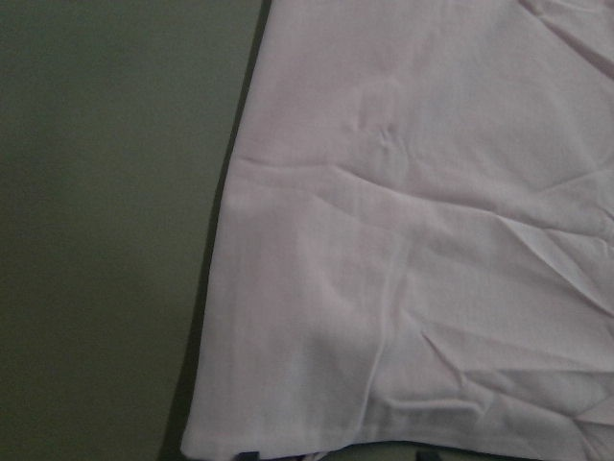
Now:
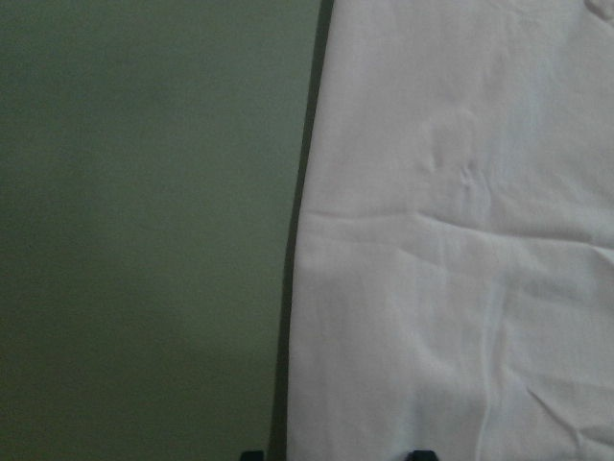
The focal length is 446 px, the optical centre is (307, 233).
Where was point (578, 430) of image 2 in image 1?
[463, 372]
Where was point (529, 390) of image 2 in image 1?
[422, 333]
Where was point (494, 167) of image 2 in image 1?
[414, 134]
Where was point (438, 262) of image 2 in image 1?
[352, 213]
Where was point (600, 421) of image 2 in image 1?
[484, 367]
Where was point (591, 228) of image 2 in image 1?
[497, 198]
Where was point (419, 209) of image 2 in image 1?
[340, 164]
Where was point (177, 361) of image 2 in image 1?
[101, 275]
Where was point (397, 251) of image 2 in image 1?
[315, 199]
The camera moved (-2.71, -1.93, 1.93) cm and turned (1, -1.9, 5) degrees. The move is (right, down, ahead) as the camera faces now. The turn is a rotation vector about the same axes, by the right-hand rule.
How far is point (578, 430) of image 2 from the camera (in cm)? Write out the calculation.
Match in image 1: (463, 372)
Lens distortion: small
Without the rotation = (463, 372) rotated by (-1, 1.9, -5) degrees = (493, 367)
Disparity in x = 493 - 578 = -85 px
Pixels from centre = 493 - 307 = 186 px
Depth = (focal length × move right - pixels from centre × move ahead) / disparity = (446 × (-2.71) - 186 × 1.93) / (-85) = (-1208.66 - 358.98) / (-85) = -1567.64 / (-85) = 18.4 cm
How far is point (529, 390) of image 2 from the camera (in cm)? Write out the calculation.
Match in image 1: (422, 333)
Lens distortion: small
Without the rotation = (422, 333) rotated by (-1, 1.9, -5) degrees = (447, 331)
Disparity in x = 447 - 529 = -82 px
Pixels from centre = 447 - 307 = 140 px
Depth = (focal length × move right - pixels from centre × move ahead) / disparity = (446 × (-2.71) - 140 × 1.93) / (-82) = (-1208.66 - 270.2) / (-82) = -1478.86 / (-82) = 18.0 cm
